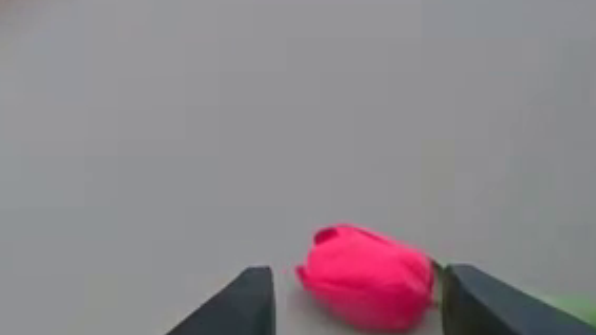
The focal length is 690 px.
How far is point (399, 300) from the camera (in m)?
0.228
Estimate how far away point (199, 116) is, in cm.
30.6
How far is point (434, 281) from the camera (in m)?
0.245
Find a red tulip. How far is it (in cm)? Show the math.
Location: (365, 277)
Endpoints: (352, 325), (386, 237)
Span in pixels = √((386 - 352)² + (325 - 237)²) = 94 px
Actual span ≈ 3.3 cm
Depth = focal length × actual span / span in pixels = 690 × 3.3 / 94 = 24.2 cm
